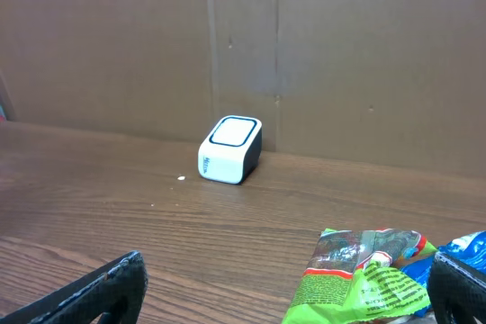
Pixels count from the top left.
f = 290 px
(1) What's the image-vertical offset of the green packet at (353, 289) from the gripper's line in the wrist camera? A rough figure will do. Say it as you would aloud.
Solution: down by thirteen centimetres
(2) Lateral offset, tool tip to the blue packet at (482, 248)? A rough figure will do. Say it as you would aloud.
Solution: right by twenty-one centimetres
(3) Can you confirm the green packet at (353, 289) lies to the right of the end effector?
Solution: yes
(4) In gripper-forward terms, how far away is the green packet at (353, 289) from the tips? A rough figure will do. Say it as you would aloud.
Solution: eleven centimetres
